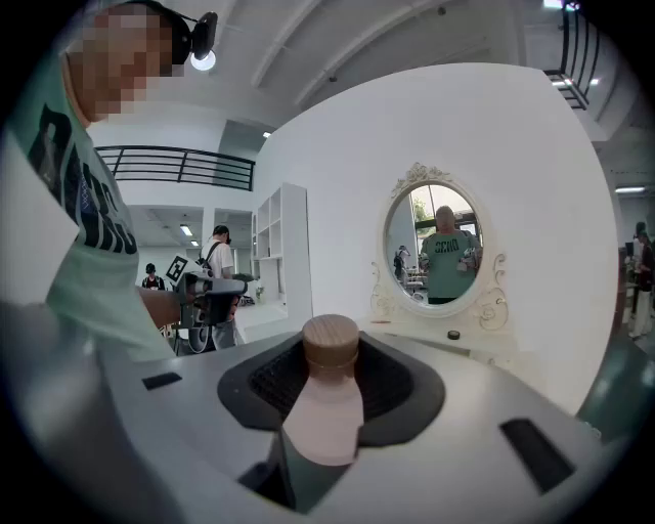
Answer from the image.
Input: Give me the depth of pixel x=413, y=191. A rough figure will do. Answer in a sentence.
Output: I'd estimate 686 mm.
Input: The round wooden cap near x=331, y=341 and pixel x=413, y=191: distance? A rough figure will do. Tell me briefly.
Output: Roughly 832 mm in a straight line.
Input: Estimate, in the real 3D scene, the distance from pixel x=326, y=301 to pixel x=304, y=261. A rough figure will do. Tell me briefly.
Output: About 404 mm, straight-line.
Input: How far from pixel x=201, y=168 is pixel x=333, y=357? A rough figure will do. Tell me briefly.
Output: Looks like 4308 mm.
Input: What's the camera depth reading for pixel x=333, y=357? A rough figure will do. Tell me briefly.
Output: Somewhere near 84 mm.
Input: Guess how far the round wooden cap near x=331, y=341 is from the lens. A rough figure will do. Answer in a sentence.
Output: I'd estimate 84 mm.
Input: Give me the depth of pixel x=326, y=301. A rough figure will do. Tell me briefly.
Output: Somewhere near 1222 mm.
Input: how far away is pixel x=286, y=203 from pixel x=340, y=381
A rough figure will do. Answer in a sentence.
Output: I get 1382 mm.
